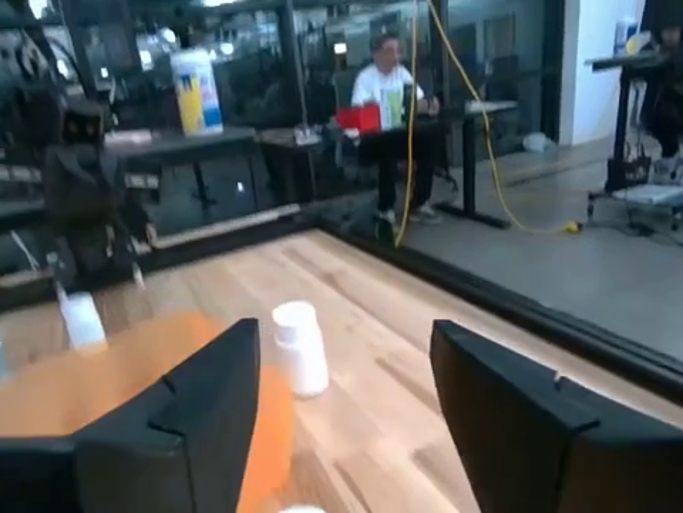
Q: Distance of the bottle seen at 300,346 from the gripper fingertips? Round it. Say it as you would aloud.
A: Twenty-seven centimetres.
